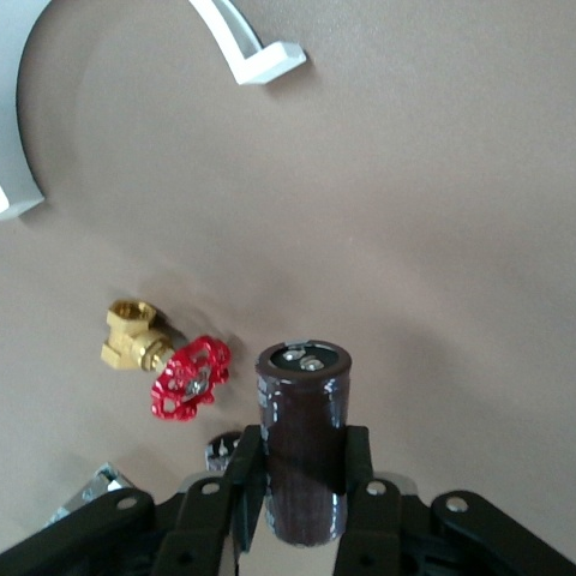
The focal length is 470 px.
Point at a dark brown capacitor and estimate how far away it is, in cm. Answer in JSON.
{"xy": [304, 433], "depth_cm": 14.4}
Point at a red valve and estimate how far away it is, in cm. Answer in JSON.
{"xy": [187, 378], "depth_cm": 23.5}
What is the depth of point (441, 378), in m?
0.25
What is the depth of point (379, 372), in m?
0.25
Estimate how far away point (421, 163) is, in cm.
21.4
